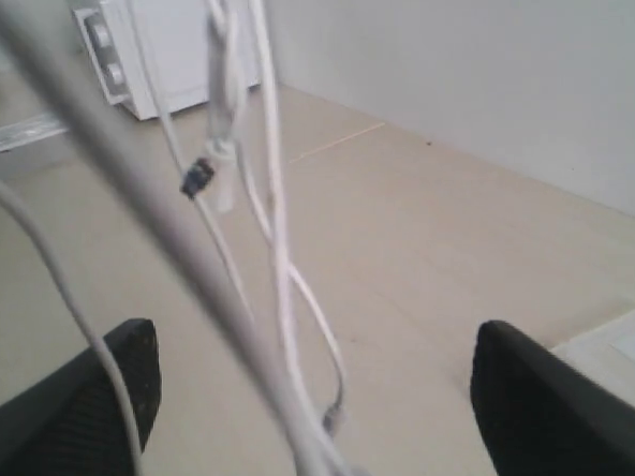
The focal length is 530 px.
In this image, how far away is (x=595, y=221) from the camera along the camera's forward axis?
59.5 centimetres

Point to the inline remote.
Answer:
(222, 76)

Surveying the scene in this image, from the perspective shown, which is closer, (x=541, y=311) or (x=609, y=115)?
(x=541, y=311)

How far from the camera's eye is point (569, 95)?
59.1 cm

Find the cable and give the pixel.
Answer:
(279, 241)

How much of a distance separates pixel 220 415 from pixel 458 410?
19.6 centimetres

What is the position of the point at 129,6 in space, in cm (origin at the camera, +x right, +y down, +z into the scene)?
(-35.3, -43.3, 97.6)

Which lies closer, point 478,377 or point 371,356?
point 478,377

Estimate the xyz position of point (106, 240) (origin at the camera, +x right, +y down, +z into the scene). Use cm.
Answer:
(-28.9, 0.3, 72.9)

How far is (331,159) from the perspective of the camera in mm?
834

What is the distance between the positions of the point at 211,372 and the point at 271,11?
2.769ft

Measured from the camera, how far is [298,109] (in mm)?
1037

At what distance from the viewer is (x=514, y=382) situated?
100mm

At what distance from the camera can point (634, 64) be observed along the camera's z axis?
51.4 centimetres

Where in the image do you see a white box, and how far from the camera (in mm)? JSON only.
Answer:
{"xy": [173, 39], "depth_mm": 1051}

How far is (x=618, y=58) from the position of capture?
1.723 ft

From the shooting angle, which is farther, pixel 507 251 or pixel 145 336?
pixel 507 251

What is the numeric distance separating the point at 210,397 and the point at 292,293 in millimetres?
144

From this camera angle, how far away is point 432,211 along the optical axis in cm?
66.3
